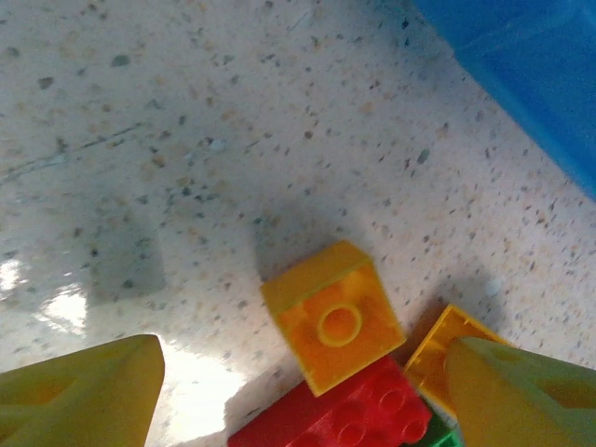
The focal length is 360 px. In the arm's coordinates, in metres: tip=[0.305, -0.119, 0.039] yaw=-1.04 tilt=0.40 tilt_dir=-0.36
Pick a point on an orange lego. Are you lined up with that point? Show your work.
Orange lego: at (330, 307)
Going straight down, the gripper lands at: (291, 335)
Offset right in the picture ~ 0.010 m
Offset up in the picture ~ 0.008 m
Picture right, in the arm's axes = (cos(yaw), sin(yaw)) = (cos(-1.04), sin(-1.04)) = (0.506, -0.862)
Picture up, in the arm's axes = (-sin(yaw), cos(yaw)) = (0.862, 0.506)
Move = offset right * picture right + offset up * picture up = 0.010 * (0.506, -0.862) + 0.008 * (0.862, 0.506) = (0.012, -0.005) m
Target = tip + move = (0.305, -0.119) + (0.012, -0.005) = (0.317, -0.124) m
Length of the move = sqrt(0.012**2 + (-0.005)**2) = 0.013 m
Lined up (within 0.02 m)? 0.013 < 0.02, so yes
